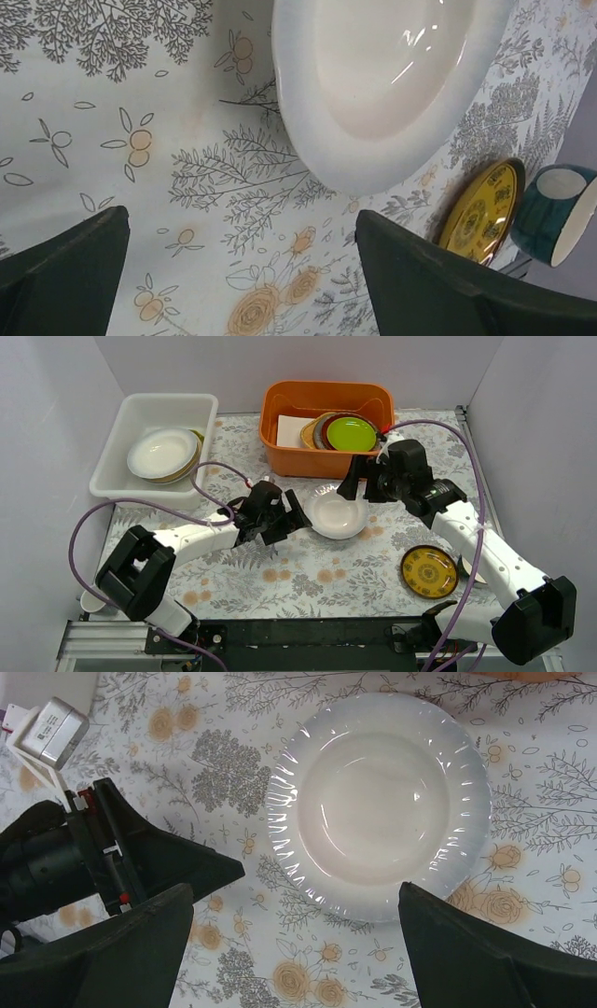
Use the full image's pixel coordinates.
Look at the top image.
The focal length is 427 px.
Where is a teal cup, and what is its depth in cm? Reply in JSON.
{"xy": [557, 212], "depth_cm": 42.6}
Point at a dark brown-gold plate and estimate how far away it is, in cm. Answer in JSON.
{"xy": [479, 211], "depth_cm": 42.8}
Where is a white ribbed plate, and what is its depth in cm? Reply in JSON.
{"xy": [385, 23], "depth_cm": 22.7}
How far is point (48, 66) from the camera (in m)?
0.145
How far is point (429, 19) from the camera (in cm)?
24.4
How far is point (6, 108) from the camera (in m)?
0.142
